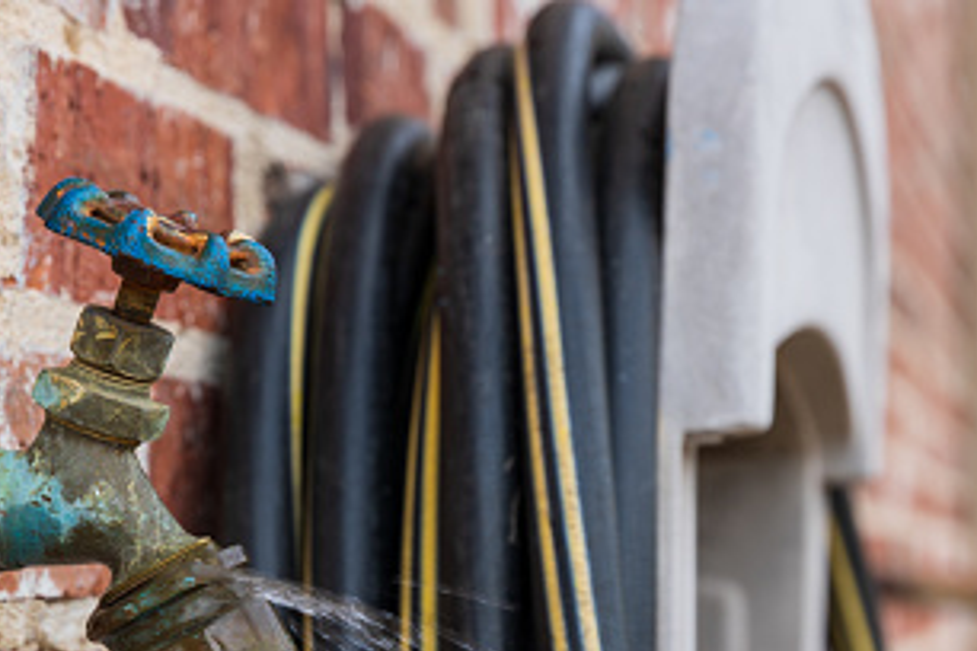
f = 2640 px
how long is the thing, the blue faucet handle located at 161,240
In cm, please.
5.4 cm

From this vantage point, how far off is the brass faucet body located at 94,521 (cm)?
60.3 cm

